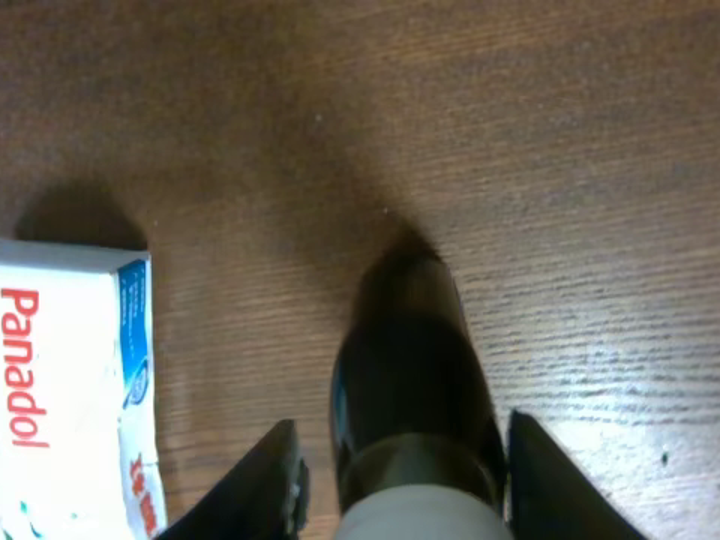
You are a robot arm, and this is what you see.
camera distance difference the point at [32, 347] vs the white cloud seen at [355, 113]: no white cloud in this image
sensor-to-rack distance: not found
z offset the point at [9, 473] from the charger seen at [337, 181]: not visible
pale cap position in the image: [423, 515]
line length the point at [309, 476] to the point at [548, 458]: 0.126 meters
